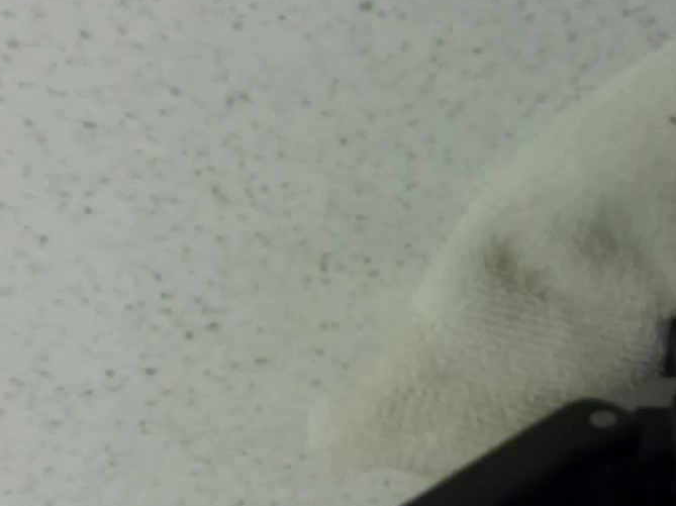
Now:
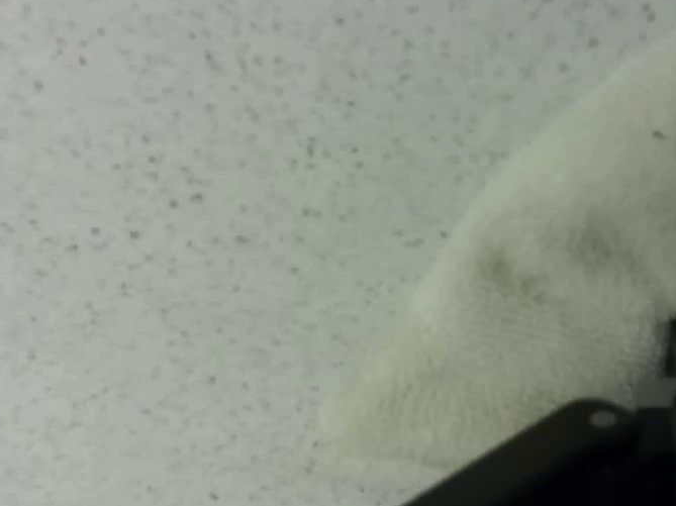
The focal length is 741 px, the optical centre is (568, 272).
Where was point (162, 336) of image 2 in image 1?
[187, 467]
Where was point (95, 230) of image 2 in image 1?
[111, 372]
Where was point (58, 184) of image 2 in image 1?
[70, 332]
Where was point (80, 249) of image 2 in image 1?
[96, 393]
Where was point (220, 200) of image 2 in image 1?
[238, 325]
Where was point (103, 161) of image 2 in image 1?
[116, 303]
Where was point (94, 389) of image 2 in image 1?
out of view
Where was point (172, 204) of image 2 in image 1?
[189, 335]
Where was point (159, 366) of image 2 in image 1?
[186, 496]
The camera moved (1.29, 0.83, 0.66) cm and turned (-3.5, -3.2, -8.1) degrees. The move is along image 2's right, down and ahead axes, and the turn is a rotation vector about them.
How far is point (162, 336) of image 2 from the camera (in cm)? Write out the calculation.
Same point in image 1: (187, 467)
Lens distortion: small
Without the rotation = (187, 467) rotated by (3.5, 3.2, 8.1) degrees = (222, 365)
Parallax in x = 222 - 162 = 60 px
Pixels from centre = 222 - 568 = -346 px
Depth = (focal length * move right - pixels from centre * move ahead) / parallax = (741 * 1.29 - (-346) * 0.66) / 60 = (955.89 - (-228.36)) / 60 = 1184.25 / 60 = 19.7 cm
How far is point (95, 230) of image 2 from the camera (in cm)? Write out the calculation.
Same point in image 1: (111, 372)
Lens distortion: small
Without the rotation = (111, 372) rotated by (3.5, 3.2, 8.1) degrees = (162, 264)
Parallax in x = 162 - 95 = 67 px
Pixels from centre = 162 - 568 = -406 px
Depth = (focal length * move right - pixels from centre * move ahead) / parallax = (741 * 1.29 - (-406) * 0.66) / 67 = (955.89 - (-267.96)) / 67 = 1223.85 / 67 = 18.3 cm
